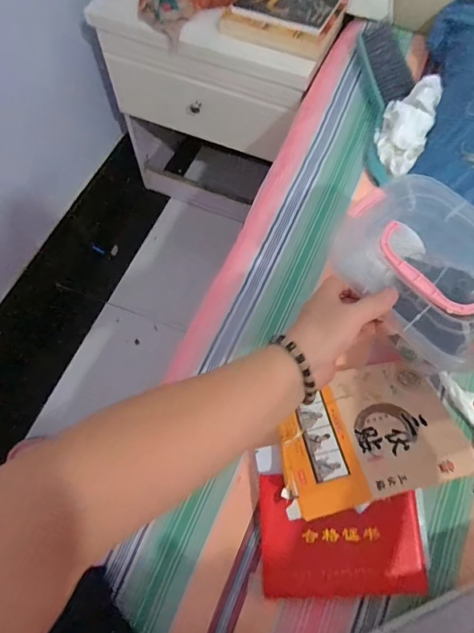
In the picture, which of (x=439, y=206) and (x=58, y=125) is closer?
(x=439, y=206)

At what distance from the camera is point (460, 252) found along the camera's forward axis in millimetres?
402

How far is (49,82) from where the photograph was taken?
934 mm

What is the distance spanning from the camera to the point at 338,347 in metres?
0.338

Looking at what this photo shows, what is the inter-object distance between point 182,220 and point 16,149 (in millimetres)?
401

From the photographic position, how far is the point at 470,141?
55.2 centimetres

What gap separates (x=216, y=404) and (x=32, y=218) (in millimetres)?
907

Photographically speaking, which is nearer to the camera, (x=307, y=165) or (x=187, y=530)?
(x=187, y=530)

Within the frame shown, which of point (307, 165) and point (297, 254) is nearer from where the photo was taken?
point (297, 254)

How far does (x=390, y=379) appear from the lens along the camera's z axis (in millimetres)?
469

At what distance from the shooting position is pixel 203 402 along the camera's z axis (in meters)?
0.282

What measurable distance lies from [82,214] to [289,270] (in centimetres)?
72.4

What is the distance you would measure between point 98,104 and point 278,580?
1.083 meters

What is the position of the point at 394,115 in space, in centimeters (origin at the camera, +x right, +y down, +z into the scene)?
(23.6, -30.0, 61.1)

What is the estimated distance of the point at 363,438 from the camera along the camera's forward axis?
42.3 centimetres

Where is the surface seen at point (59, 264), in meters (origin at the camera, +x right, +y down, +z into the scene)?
(-0.432, -0.127, 1.039)

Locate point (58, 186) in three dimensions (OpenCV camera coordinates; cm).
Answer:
(-43.1, -31.5, 102.9)

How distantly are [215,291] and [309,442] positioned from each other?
9.80 inches

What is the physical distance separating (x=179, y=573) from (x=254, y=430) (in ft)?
0.765

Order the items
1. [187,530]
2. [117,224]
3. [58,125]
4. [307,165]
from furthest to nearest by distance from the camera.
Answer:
[117,224] → [58,125] → [307,165] → [187,530]

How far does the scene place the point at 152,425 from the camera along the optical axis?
10.29 inches

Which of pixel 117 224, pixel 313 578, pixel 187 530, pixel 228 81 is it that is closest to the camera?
pixel 313 578

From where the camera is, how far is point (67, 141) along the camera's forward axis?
1.017 metres
